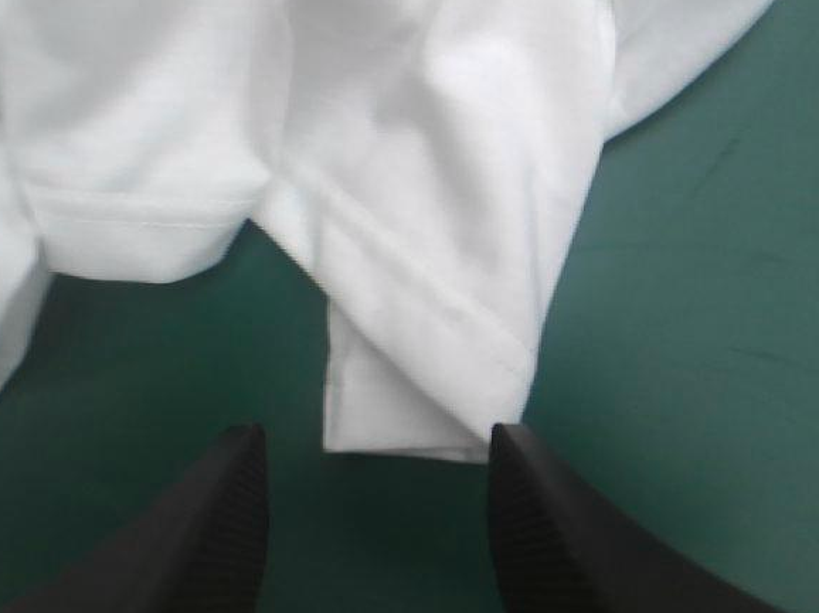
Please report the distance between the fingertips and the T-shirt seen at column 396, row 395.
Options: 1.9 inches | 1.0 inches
1.9 inches
